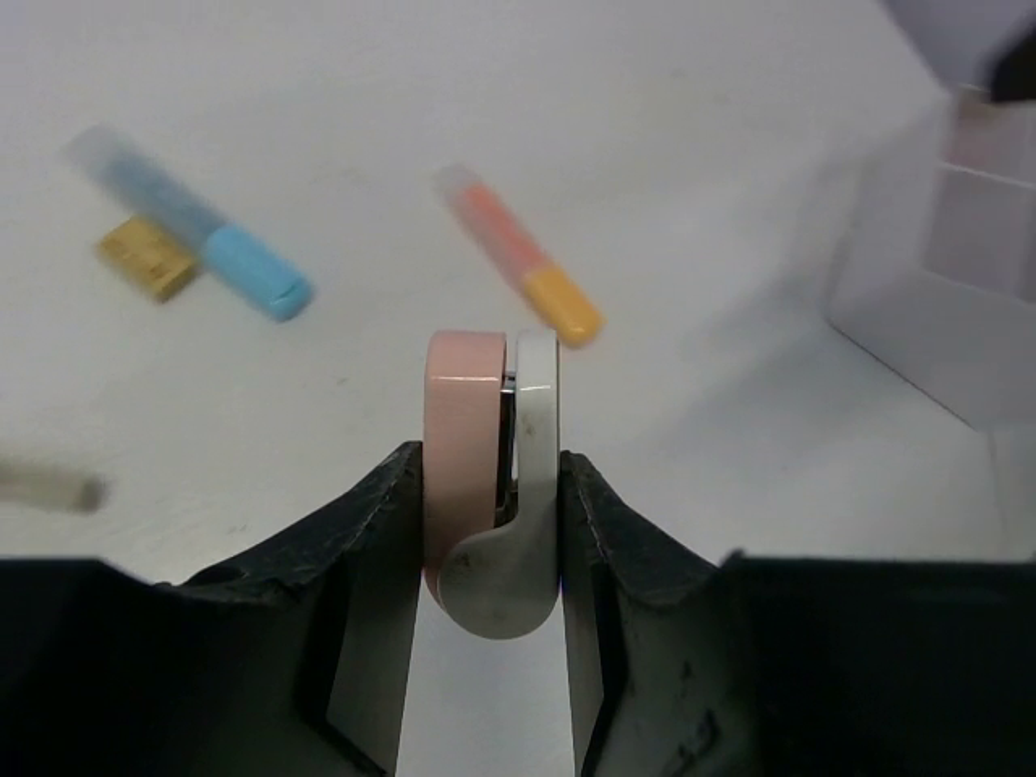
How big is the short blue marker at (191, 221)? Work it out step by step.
True span ≈ 13.0 cm
Opposite edges: (79, 134), (301, 307)
Span in the image = sqrt((301 - 79)^2 + (307 - 134)^2) = 281 px
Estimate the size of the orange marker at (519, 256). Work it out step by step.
True span ≈ 12.5 cm
Opposite edges: (442, 169), (591, 338)
Span in the image = sqrt((591 - 442)^2 + (338 - 169)^2) = 225 px
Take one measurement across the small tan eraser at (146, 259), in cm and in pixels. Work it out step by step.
True span ≈ 2.4 cm
Opposite edges: (131, 279), (166, 234)
Span in the image = sqrt((166 - 131)^2 + (279 - 234)^2) = 57 px
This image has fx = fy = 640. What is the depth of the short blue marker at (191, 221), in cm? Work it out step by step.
Depth = focal length * true span / span in the image = 640 * 13.0 / 281 = 29.6 cm
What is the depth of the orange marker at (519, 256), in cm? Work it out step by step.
Depth = focal length * true span / span in the image = 640 * 12.5 / 225 = 35.6 cm
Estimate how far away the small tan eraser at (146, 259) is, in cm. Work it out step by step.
Depth = focal length * true span / span in the image = 640 * 2.4 / 57 = 26.9 cm
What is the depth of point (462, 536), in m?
0.132
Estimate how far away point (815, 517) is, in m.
0.355
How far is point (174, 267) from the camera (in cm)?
26.9
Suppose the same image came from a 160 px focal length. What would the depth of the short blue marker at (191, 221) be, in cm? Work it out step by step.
Depth = focal length * true span / span in the image = 160 * 13.0 / 281 = 7.4 cm
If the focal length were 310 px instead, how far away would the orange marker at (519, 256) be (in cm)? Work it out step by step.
Depth = focal length * true span / span in the image = 310 * 12.5 / 225 = 17.2 cm
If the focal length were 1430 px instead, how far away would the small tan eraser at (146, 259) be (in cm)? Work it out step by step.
Depth = focal length * true span / span in the image = 1430 * 2.4 / 57 = 60.2 cm
